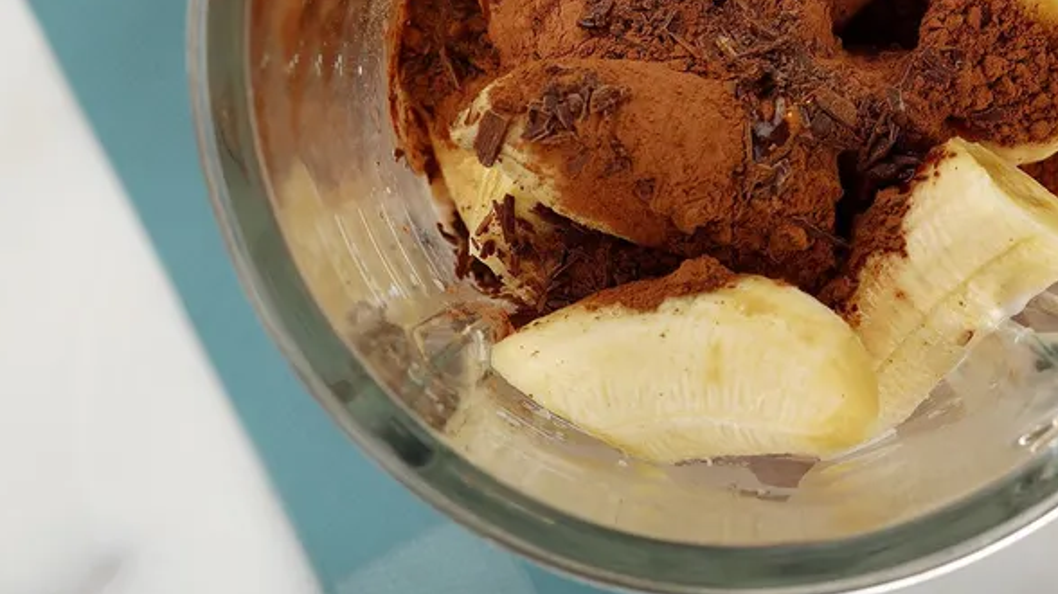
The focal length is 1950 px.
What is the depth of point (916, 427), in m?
0.324
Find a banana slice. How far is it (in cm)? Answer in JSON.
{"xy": [700, 368], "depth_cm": 28.3}
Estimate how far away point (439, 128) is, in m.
0.334
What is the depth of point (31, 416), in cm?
41.3
